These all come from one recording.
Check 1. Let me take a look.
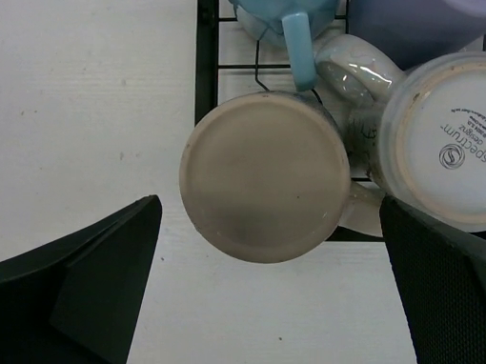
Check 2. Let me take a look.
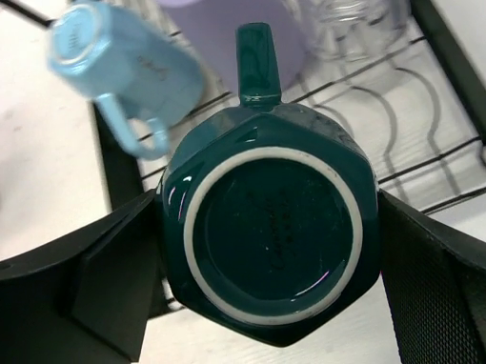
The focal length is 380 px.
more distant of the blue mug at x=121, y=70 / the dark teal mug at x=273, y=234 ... the blue mug
